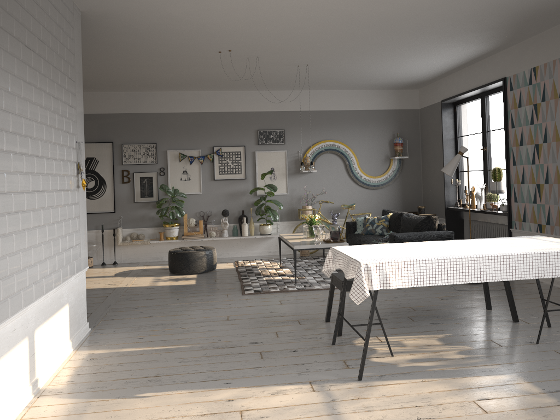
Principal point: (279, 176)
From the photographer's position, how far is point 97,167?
27.5ft

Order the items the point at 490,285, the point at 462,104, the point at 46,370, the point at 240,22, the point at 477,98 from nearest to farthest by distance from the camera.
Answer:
the point at 46,370, the point at 240,22, the point at 490,285, the point at 477,98, the point at 462,104

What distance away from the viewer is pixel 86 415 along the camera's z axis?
9.29 feet

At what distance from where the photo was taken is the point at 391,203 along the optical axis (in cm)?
913

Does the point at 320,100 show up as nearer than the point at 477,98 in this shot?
No

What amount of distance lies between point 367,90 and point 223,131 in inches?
110

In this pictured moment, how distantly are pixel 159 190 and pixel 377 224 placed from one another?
12.5 feet

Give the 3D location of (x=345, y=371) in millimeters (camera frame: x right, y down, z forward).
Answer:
(457, 1347, 3357)

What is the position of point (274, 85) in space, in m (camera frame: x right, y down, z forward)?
(-0.09, -1.59, 8.40)

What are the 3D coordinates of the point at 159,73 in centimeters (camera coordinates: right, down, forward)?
(-178, -154, 717)

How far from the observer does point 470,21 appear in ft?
17.2

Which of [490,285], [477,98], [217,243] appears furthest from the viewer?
[217,243]

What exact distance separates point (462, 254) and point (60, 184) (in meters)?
3.05

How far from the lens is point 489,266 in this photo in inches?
129

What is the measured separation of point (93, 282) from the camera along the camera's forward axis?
681cm

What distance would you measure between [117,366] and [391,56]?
511 centimetres

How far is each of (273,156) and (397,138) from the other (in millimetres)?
2336

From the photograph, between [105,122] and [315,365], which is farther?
[105,122]

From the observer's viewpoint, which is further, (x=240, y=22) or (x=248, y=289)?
(x=248, y=289)

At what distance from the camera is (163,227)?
8.34 metres

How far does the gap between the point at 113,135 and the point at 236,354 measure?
5.76 metres

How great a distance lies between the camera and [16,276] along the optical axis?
114 inches

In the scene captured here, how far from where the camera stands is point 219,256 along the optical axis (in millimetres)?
8668
